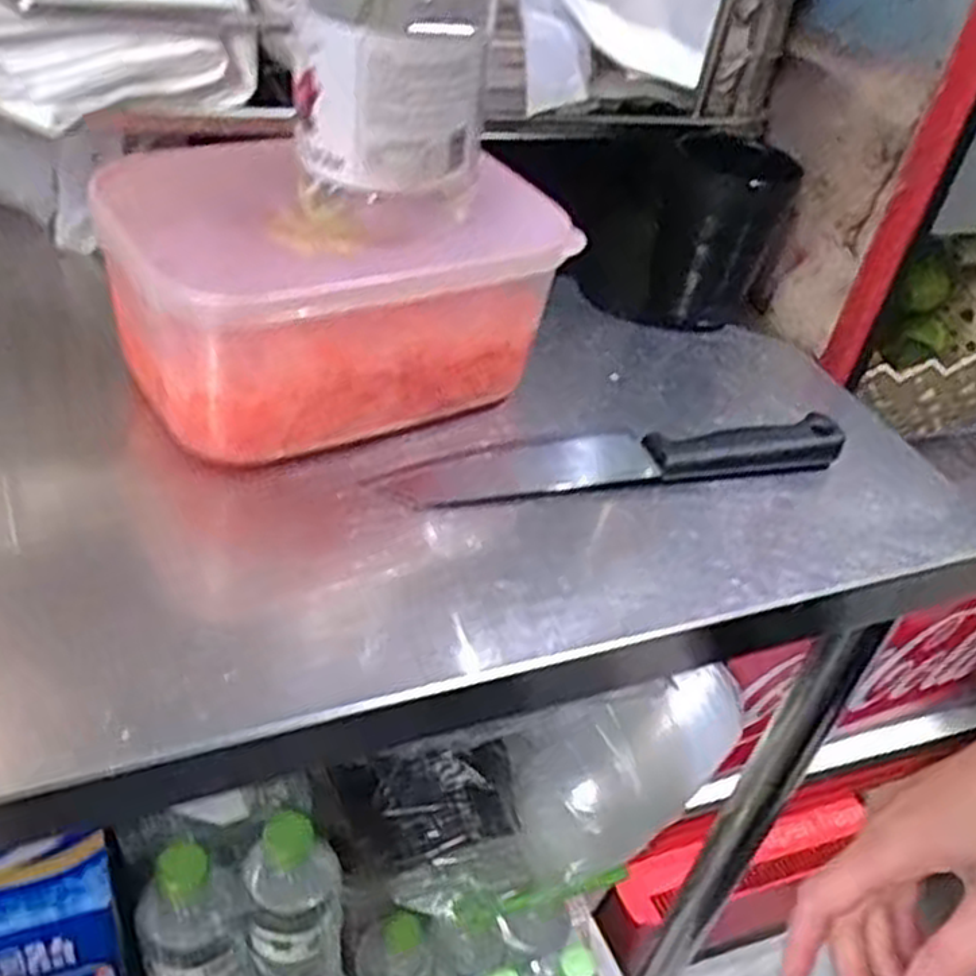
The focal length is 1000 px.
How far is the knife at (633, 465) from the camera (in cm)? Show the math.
Edges: (370, 486), (843, 438)
Physical size across the view ≈ 25.6 cm
Size in pixels = √((843 - 370)² + (486 - 438)²) = 475 px
Depth = focal length · physical size / size in pixels = 1000 · 25.6 / 475 = 53.9 cm
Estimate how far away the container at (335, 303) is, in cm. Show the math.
Edges: (97, 240), (585, 240)
Physical size across the view ≈ 26.0 cm
Size in pixels = 585 - 97 = 488 px
Depth = focal length · physical size / size in pixels = 1000 · 26.0 / 488 = 53.3 cm
